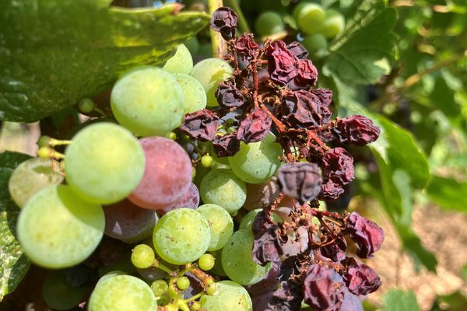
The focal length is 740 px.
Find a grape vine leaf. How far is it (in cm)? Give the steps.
Position in the image: (393, 172)
Edge pixels: (335, 77), (433, 271)
Apparent span = √((433 − 335)² + (271 − 77)²) = 217 px
Real span ≈ 6.6 cm
Distance from the camera = focal length × real span / apparent span = 740 × 6.6 / 217 = 22.5 cm
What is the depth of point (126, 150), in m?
0.121
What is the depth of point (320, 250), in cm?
14.6
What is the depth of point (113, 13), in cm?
12.9
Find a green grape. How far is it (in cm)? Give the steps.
Position in the image: (59, 227)
Edge pixels: (18, 233), (104, 221)
Apparent span = √((104 − 18)² + (233 − 221)²) = 87 px
Real span ≈ 1.5 cm
Distance from the camera = focal length × real span / apparent span = 740 × 1.5 / 87 = 12.8 cm
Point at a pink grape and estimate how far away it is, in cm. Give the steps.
Position in the image: (163, 173)
Edge pixels: (153, 208), (170, 139)
Apparent span = √((170 − 153)² + (208 − 139)²) = 71 px
Real span ≈ 1.2 cm
Distance from the camera = focal length × real span / apparent span = 740 × 1.2 / 71 = 12.5 cm
